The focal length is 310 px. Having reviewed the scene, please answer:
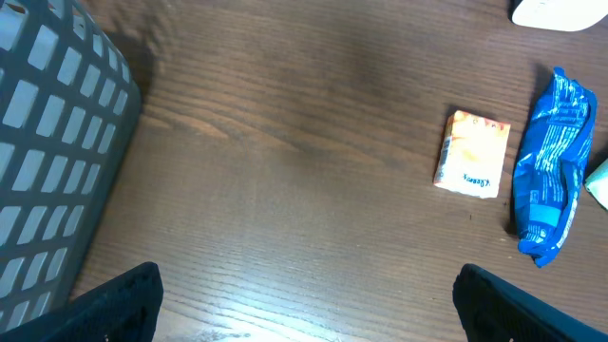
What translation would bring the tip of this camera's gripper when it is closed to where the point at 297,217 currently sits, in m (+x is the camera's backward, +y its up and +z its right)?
(-0.217, -0.012, -0.008)

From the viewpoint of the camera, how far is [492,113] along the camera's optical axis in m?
0.327

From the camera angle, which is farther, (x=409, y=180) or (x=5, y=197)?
(x=409, y=180)

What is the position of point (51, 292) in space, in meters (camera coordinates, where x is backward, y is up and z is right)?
(-0.258, -0.101, -0.216)

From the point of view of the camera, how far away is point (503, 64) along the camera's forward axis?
13.22 inches

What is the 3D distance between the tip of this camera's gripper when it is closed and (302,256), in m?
0.217

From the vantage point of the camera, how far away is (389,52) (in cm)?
33.8

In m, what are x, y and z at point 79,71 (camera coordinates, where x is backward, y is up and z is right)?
(-0.212, 0.070, -0.158)

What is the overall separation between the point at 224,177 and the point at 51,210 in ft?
0.464

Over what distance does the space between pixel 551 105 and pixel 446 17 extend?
0.144 m

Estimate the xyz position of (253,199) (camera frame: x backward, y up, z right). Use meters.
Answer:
(-0.315, -0.028, -0.055)

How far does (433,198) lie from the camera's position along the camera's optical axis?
314mm

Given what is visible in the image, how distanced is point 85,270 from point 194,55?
249mm

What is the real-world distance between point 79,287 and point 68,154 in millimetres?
158

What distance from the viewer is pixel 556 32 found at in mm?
342

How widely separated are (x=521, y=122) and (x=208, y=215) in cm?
34.2

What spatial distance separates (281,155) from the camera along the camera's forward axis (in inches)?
12.67

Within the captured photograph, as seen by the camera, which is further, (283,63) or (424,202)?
(283,63)

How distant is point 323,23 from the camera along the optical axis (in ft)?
1.126

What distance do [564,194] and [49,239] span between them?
1.440 feet

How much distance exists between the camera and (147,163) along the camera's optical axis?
32.1cm

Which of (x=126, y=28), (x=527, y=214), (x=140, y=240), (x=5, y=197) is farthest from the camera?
(x=126, y=28)

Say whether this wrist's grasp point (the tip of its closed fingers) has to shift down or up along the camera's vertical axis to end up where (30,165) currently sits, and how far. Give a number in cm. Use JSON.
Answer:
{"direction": "up", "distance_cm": 3.8}

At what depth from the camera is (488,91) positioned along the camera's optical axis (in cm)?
33.1

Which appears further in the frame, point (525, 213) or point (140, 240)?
point (140, 240)

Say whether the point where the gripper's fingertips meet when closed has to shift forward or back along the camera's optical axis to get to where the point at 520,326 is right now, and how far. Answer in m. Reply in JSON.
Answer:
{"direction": "back", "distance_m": 0.027}

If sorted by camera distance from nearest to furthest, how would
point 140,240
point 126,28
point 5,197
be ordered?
1. point 5,197
2. point 140,240
3. point 126,28
